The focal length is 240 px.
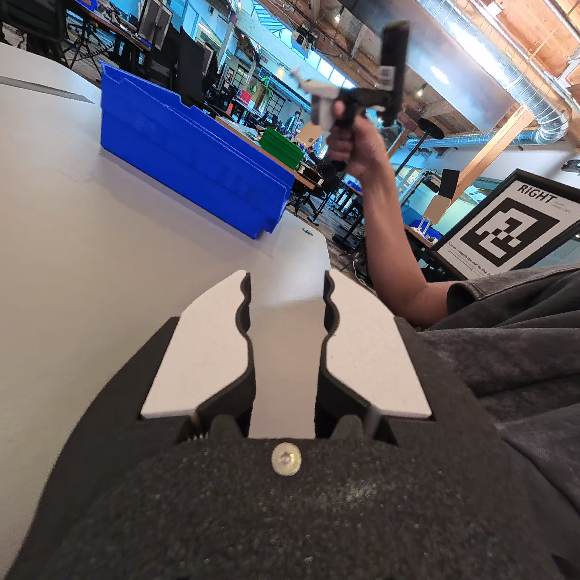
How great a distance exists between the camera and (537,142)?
3.363 meters

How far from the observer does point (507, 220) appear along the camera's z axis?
660 mm

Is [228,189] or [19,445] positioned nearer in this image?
[19,445]

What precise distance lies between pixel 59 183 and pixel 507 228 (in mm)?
918

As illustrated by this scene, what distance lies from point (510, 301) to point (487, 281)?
5.6 centimetres

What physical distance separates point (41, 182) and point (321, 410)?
343 mm

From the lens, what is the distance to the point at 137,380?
6.9 cm

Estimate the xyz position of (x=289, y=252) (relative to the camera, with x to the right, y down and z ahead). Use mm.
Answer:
(-1, -73, 468)

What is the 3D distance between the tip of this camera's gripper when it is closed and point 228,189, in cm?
28.7

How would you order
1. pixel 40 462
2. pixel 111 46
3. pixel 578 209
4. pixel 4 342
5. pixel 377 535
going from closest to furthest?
pixel 377 535, pixel 40 462, pixel 4 342, pixel 578 209, pixel 111 46

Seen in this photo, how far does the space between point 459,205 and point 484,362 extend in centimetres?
575.1

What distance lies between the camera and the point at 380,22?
308.8 cm

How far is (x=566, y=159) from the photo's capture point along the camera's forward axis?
3.659 meters

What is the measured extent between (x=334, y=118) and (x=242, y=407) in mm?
455

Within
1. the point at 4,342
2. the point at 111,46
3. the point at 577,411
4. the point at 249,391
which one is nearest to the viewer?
the point at 249,391

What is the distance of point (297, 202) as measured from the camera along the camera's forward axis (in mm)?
2905

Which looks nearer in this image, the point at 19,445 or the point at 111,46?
the point at 19,445

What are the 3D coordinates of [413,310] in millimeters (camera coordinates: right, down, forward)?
(243, 40, 481)

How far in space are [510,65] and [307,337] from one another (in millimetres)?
4297

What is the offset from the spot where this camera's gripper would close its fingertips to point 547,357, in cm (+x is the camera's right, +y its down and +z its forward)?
(25.4, 7.6, 9.6)

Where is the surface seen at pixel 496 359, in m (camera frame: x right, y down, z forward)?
(0.221, 0.074, 0.260)

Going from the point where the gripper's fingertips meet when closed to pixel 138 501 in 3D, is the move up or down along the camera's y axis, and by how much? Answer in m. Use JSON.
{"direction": "down", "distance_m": 0.047}

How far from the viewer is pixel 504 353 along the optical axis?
10.21 inches

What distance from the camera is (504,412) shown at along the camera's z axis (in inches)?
9.26

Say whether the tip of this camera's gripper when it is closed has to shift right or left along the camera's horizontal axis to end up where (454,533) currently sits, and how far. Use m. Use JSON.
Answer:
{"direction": "right", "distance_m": 0.028}

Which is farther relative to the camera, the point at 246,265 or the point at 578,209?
the point at 578,209

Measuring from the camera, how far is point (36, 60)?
49.3cm
